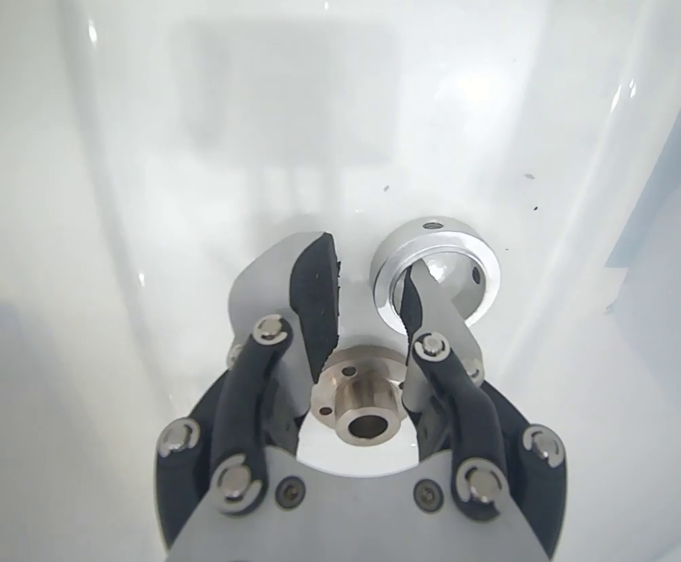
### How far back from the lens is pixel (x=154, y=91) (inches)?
3.8 inches

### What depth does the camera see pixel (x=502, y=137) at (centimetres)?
10.7 centimetres

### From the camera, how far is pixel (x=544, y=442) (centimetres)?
6.9 centimetres

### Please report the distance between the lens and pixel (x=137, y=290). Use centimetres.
13.4 centimetres

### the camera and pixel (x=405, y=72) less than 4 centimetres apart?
no

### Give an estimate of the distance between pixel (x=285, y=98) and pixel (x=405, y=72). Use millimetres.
39 millimetres

